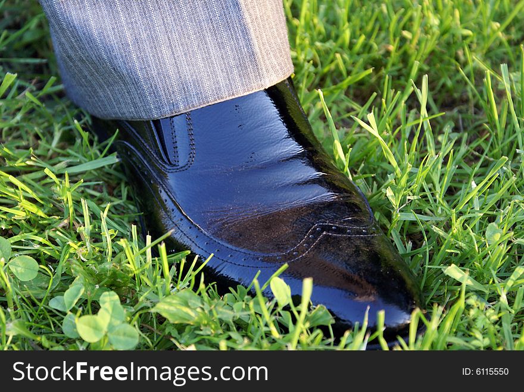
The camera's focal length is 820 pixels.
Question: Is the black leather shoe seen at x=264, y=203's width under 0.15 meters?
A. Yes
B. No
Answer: A. Yes

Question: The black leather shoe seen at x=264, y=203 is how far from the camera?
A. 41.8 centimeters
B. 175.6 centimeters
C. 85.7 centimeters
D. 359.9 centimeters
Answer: A. 41.8 centimeters

